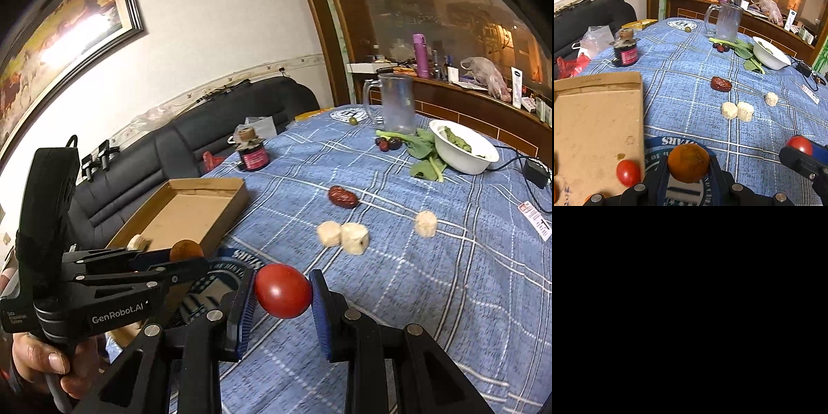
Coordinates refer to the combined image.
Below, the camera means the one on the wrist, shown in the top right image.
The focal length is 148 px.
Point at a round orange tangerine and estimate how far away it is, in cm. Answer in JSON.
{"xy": [689, 163], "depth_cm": 10.1}
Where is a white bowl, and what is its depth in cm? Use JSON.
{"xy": [772, 57], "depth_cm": 34.7}
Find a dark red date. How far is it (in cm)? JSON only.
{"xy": [721, 84], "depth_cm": 27.8}
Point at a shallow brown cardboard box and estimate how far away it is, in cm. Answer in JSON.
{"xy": [583, 117], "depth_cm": 20.2}
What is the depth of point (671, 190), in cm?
16.9
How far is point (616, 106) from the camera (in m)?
0.230
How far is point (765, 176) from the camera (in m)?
0.191
